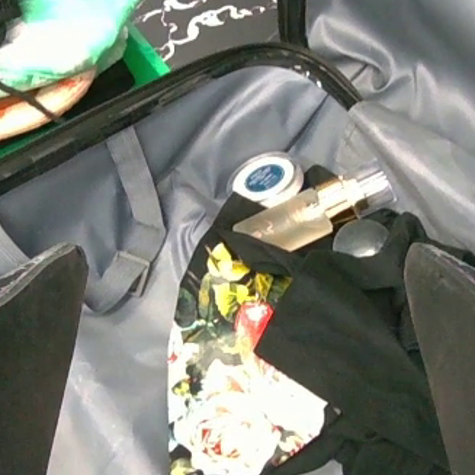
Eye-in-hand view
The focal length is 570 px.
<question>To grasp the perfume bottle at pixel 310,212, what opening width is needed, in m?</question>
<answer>Probably around 0.037 m.</answer>
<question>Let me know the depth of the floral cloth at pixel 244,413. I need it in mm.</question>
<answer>It's 377 mm away.</answer>
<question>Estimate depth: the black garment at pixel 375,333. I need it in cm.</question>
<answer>Its depth is about 35.0 cm.</answer>
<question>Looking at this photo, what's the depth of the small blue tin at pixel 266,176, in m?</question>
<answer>The camera is 0.467 m from the small blue tin at pixel 266,176.</answer>
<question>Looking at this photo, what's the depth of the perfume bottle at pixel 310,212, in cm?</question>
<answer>Roughly 41.6 cm from the viewpoint.</answer>
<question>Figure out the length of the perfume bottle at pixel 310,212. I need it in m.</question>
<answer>Roughly 0.102 m at its longest.</answer>
